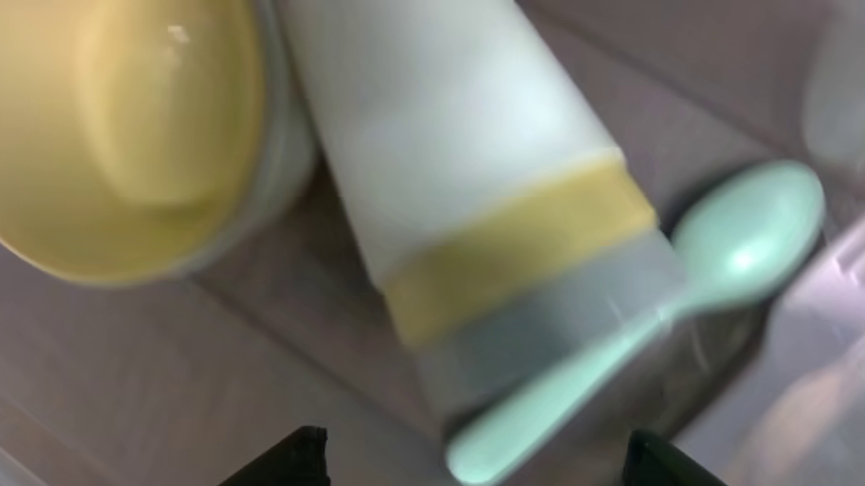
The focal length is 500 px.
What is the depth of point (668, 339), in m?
0.174
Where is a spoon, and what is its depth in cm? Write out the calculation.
Pixel: (745, 236)
Edge pixels: (448, 451), (821, 187)
Size in the image = √((821 − 448)² + (451 − 187)²) = 457 px
Actual size ≈ 15.6 cm
Depth = focal length × actual size / size in the image = 500 × 15.6 / 457 = 17.1 cm
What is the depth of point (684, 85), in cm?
15.8
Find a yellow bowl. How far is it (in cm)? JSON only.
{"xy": [119, 82], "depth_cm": 17.7}
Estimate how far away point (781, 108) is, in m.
0.153
